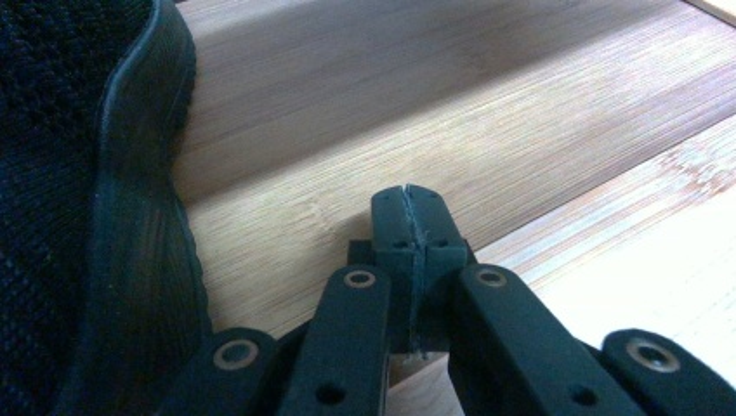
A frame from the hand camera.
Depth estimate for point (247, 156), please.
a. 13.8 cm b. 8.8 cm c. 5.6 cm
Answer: a
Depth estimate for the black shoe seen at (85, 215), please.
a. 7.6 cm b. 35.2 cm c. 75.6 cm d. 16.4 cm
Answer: a
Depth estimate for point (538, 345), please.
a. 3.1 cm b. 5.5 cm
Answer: b
